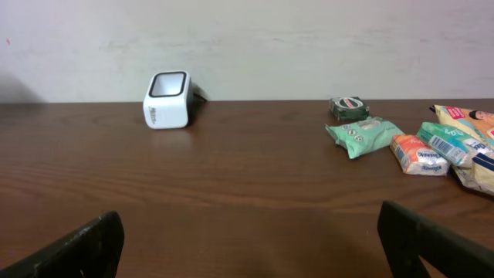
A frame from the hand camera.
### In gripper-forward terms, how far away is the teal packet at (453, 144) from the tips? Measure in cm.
22.5 cm.

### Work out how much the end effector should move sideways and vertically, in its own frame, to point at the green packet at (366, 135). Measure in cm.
Right: 19.0 cm / down: 9.0 cm.

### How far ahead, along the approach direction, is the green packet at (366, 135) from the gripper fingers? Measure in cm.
29.1 cm.

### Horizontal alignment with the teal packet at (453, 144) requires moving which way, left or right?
Right.

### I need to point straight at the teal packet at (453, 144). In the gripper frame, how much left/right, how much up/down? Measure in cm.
Right: 27.5 cm / down: 7.3 cm.

